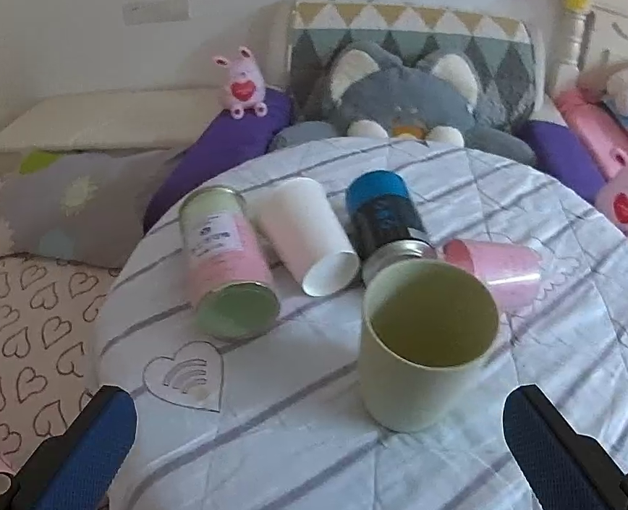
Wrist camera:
is the point at x=205, y=237 closer than 20 centimetres to the camera
Reply YES or NO.
Answer: NO.
Give me the range from the camera to the point at x=145, y=179. Use centimetres. Roughly is fine. Reply in plain English.
Answer: It's roughly 102 centimetres from the lens.
In this picture, how far from the camera is the point at x=336, y=187? Use centimetres. Roughly is fine. Reply in plain English.
Answer: Estimated at 50 centimetres.
How far is the point at x=291, y=5 from me, looking through this camera? Use centimetres. Roughly is fine. Reply in plain English.
Answer: 111 centimetres.
Hey, which is nearer the camera, the point at x=59, y=495 or the point at x=353, y=18? Reply in plain English.
Answer: That would be the point at x=59, y=495.
how far apart the point at x=353, y=18 and the point at x=145, y=179
Use centimetres. Roughly is fine. Reply in plain English.
Answer: Looks like 68 centimetres.
